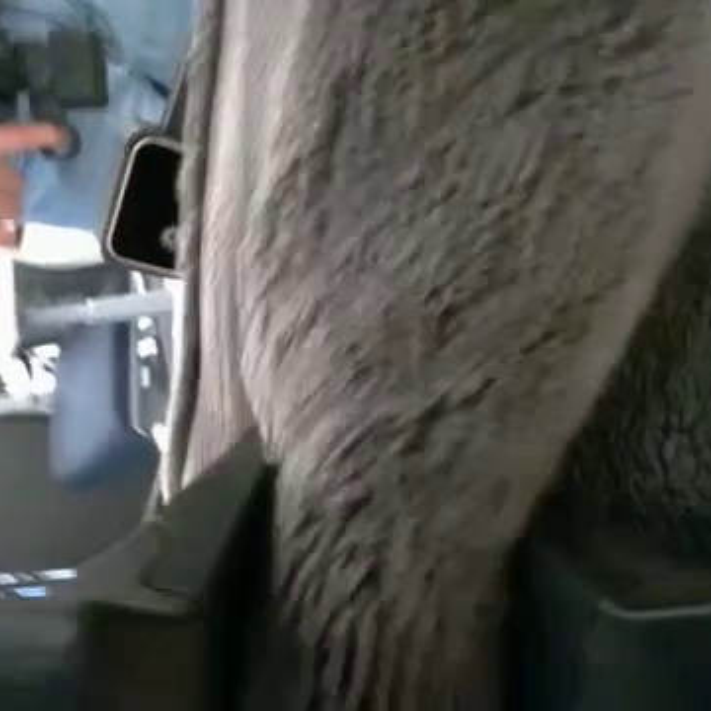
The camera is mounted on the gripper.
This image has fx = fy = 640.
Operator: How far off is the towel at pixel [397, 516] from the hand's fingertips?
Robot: I estimate 3.3 centimetres.
